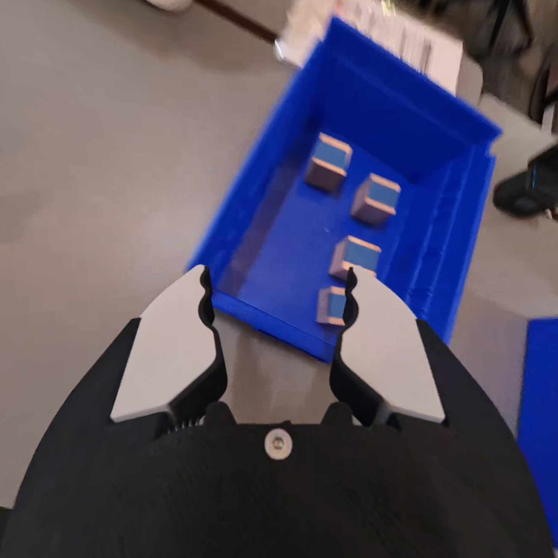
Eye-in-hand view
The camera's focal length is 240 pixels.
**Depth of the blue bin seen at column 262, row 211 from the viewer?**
The camera is 29 centimeters from the blue bin seen at column 262, row 211.

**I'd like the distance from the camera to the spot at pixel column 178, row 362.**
Close to 7 centimeters.

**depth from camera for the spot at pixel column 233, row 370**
Roughly 26 centimeters from the viewpoint.

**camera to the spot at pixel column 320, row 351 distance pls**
Roughly 23 centimeters.

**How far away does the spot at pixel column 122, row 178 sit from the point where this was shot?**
Around 26 centimeters.

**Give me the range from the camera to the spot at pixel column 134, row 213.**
Around 26 centimeters.

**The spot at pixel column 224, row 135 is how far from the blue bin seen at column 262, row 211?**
That's roughly 11 centimeters.

